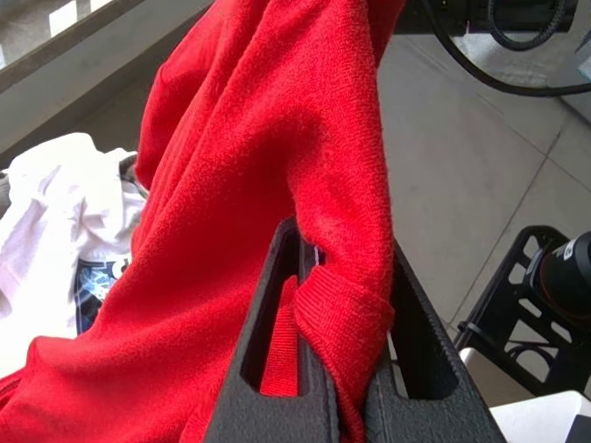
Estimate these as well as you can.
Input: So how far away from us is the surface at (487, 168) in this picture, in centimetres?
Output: Depth: 142.9 centimetres.
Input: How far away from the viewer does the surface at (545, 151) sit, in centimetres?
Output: Estimated at 152.3 centimetres.
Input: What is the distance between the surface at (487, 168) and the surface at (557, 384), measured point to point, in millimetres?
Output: The distance is about 844 millimetres.
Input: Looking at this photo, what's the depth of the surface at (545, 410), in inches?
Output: About 16.1 inches.
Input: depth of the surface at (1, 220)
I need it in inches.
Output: Around 29.2 inches.
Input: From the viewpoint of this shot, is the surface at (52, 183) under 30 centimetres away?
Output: no
